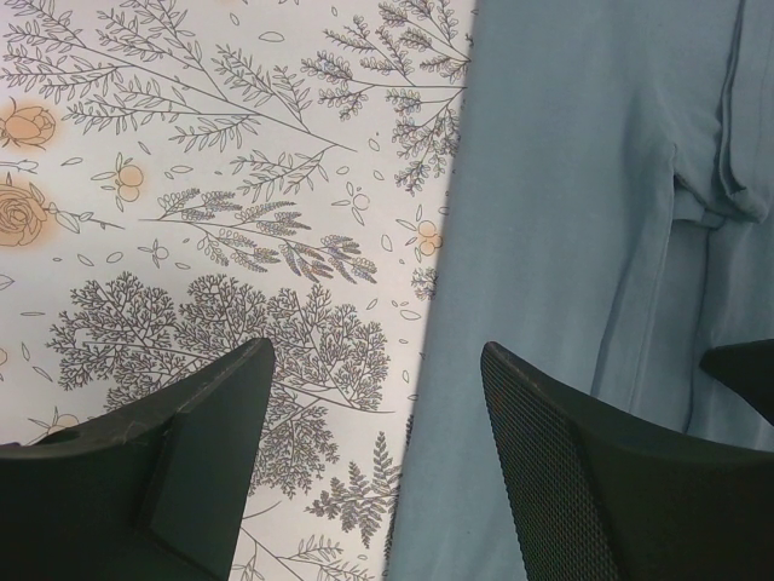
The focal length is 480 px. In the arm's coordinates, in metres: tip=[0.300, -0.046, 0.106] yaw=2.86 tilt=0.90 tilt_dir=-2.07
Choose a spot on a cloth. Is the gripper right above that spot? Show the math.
Cloth: pixel (611, 190)
Spot straight below the gripper: (327, 329)
Error right in the image ≈ 0.161 m
Error up in the image ≈ 0.077 m
Image right, in the arm's axes = (cos(yaw), sin(yaw)) = (cos(2.86), sin(2.86)) = (-0.961, 0.278)
Image up, in the arm's axes = (-sin(yaw), cos(yaw)) = (-0.278, -0.961)
Move = error right × image right + error up × image up = 0.161 × (-0.961, 0.278) + 0.077 × (-0.278, -0.961) = (-0.176, -0.029) m
Target = tip + move = (0.300, -0.046) + (-0.176, -0.029) = (0.124, -0.075) m
Distance to move = √((-0.176)² + (-0.029)²) = 0.178 m
Lined up (within 0.02 m)? 0.178 ≥ 0.02, so no
